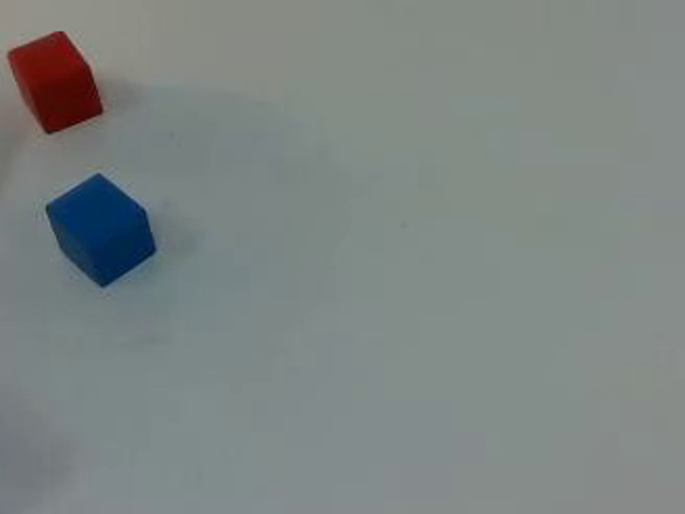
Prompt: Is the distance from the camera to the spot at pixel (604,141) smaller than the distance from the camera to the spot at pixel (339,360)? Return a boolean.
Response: False

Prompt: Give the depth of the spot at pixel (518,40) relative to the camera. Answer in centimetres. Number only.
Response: 61.8

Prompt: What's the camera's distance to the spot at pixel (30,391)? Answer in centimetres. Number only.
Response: 48.9

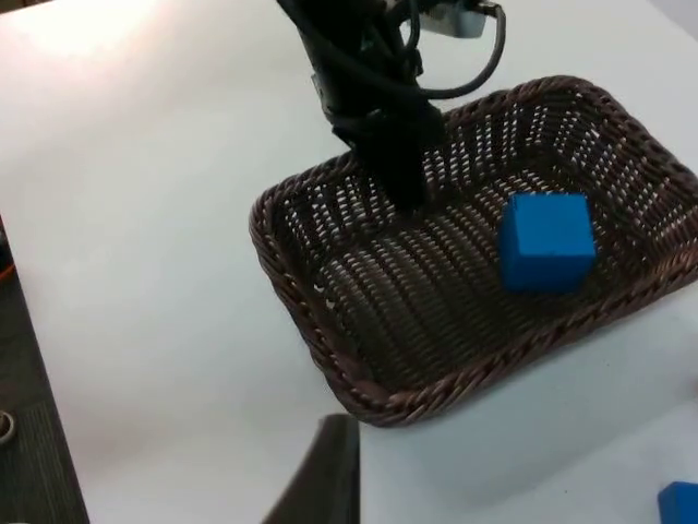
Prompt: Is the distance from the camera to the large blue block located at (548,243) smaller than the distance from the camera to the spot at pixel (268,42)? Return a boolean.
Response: True

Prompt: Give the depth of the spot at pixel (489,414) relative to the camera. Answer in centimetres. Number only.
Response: 46.7

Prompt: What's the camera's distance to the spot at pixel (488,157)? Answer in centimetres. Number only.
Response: 55.2

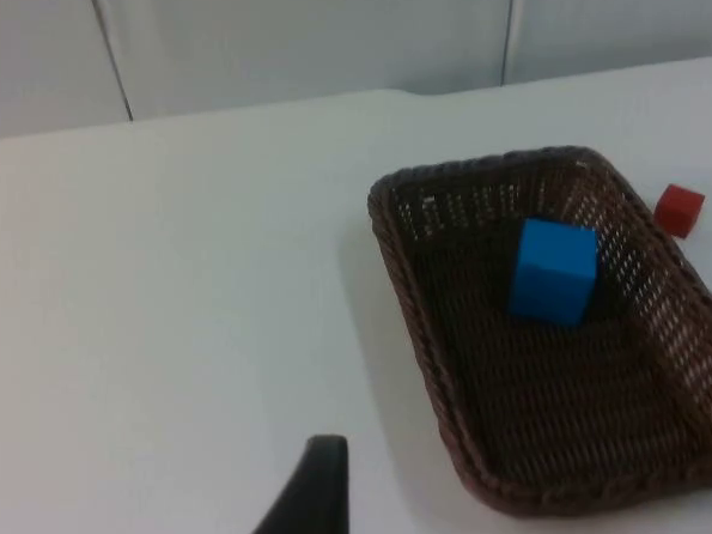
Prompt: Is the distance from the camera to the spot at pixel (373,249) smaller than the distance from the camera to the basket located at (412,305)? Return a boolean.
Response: False

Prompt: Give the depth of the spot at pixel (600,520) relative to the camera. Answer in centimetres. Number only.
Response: 43.1

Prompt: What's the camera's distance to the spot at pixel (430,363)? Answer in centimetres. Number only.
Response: 43.1

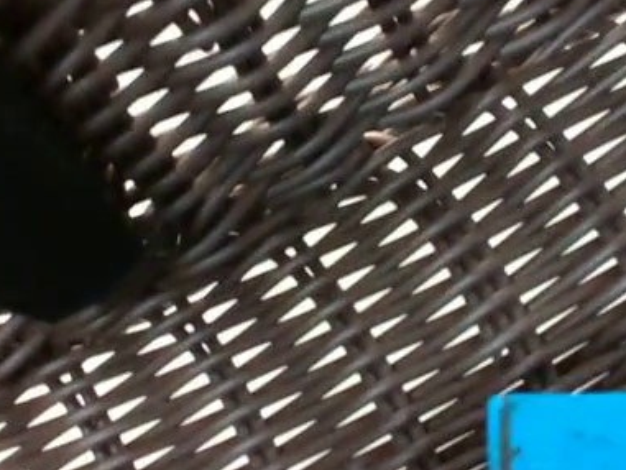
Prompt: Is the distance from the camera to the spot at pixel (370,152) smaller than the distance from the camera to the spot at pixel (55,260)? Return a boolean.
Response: False

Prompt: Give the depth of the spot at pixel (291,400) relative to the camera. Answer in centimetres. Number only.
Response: 18.2

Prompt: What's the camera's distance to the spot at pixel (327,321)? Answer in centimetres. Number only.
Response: 18.5

